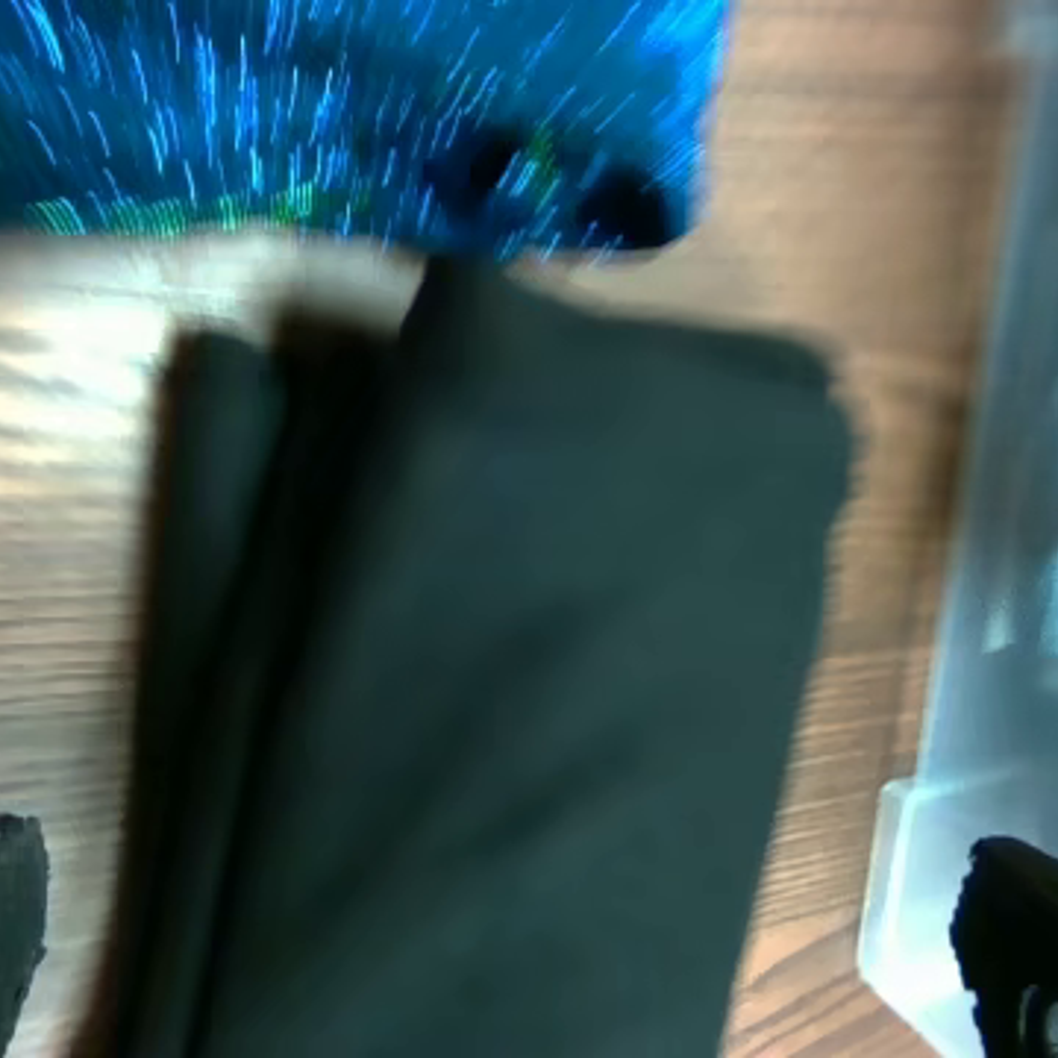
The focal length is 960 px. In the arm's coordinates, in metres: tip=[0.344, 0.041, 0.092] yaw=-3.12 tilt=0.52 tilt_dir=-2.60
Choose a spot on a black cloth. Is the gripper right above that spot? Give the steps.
Black cloth: pixel (456, 768)
Spot straight below the gripper: (329, 686)
Error right in the image ≈ 0.021 m
Error up in the image ≈ -0.017 m
Image right, in the arm's axes = (cos(yaw), sin(yaw)) = (cos(-3.12), sin(-3.12)) = (-1.000, -0.022)
Image up, in the arm's axes = (-sin(yaw), cos(yaw)) = (0.022, -1.000)
Move = error right × image right + error up × image up = 0.021 × (-1.000, -0.022) + (-0.017) × (0.022, -1.000) = (-0.021, 0.017) m
Goal = tip + move = (0.344, 0.041) + (-0.021, 0.017) = (0.323, 0.058) m
Distance to move = √((-0.021)² + 0.017²) = 0.027 m
Lined up (within 0.02 m)? 0.027 ≥ 0.02, so no
